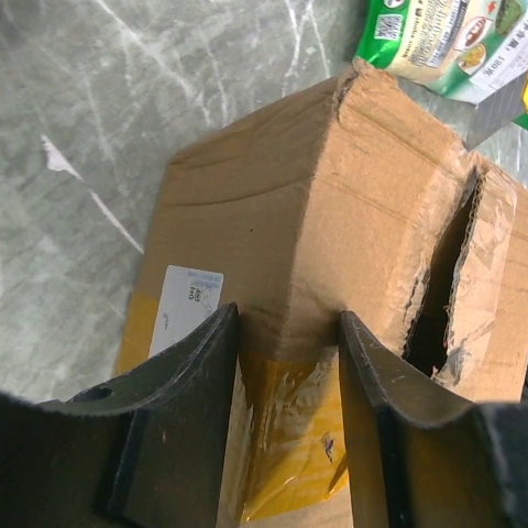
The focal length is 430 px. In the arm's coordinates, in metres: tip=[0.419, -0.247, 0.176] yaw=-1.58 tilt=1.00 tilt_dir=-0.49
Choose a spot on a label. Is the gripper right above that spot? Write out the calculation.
Label: at (189, 301)
Going straight down, the gripper lands at: (289, 317)
Error right in the image ≈ -0.015 m
Error up in the image ≈ 0.001 m
Image right, in the arm's axes = (cos(yaw), sin(yaw)) = (cos(-1.58), sin(-1.58)) = (-0.009, -1.000)
Image up, in the arm's axes = (-sin(yaw), cos(yaw)) = (1.000, -0.009)
Move = error right × image right + error up × image up = -0.015 × (-0.009, -1.000) + 0.001 × (1.000, -0.009) = (0.001, 0.015) m
Target = tip + move = (0.419, -0.247) + (0.001, 0.015) = (0.420, -0.232) m
Length of the move = √(0.001² + 0.015²) = 0.015 m
Lined up (within 0.02 m)? 0.015 < 0.02, so yes
